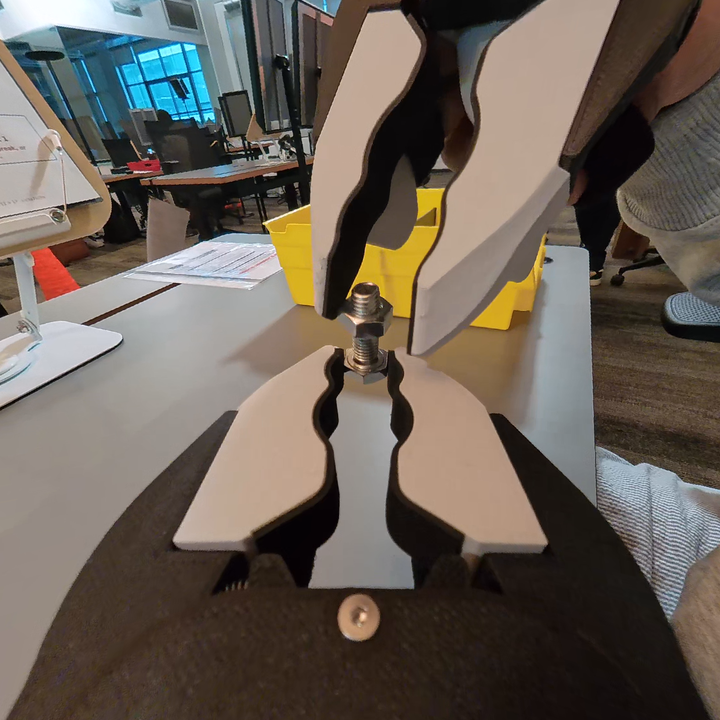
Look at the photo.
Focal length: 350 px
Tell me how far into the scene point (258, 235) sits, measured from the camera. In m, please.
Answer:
0.830 meters
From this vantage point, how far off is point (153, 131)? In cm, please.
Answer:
315.1 centimeters
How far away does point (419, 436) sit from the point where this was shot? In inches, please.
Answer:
3.4 inches
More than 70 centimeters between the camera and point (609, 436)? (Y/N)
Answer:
Y
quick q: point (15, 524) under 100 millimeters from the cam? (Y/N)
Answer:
N
